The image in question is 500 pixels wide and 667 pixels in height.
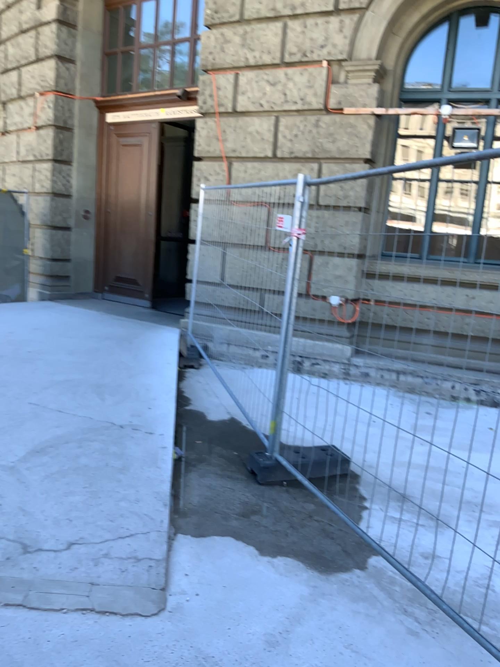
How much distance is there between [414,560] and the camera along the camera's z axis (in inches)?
113

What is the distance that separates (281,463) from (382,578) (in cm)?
125

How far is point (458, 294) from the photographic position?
2.29 metres

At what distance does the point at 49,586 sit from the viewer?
2355 mm

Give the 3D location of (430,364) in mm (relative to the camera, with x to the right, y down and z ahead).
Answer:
(779, 145, 2432)

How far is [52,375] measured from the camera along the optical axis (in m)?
4.92

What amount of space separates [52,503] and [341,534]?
62.1 inches

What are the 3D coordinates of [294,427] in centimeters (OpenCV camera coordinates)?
(36, 79, 461)

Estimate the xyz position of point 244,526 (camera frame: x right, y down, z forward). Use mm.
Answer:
(-35, 1071, 3068)

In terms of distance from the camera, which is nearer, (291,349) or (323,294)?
(323,294)

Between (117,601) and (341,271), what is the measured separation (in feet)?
6.29

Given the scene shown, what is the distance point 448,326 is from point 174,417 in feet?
8.99

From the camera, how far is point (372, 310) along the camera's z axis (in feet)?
9.11

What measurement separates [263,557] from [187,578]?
420 millimetres

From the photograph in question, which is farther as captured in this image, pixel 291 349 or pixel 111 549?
pixel 291 349

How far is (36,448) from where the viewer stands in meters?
3.59

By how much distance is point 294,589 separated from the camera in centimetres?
254

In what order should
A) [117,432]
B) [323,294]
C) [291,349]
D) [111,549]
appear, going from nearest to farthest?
[111,549], [323,294], [291,349], [117,432]

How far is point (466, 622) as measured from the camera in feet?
6.98

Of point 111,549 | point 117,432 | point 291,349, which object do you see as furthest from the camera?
point 117,432

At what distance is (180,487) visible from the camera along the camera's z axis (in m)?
3.46

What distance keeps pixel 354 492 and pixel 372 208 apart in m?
1.81
